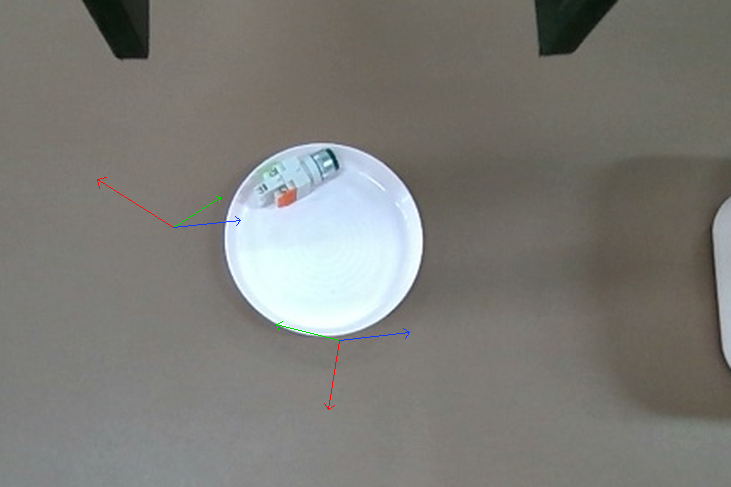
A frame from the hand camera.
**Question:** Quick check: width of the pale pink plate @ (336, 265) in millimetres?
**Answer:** about 185 millimeters

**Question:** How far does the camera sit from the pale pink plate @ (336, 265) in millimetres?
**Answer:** about 625 millimeters

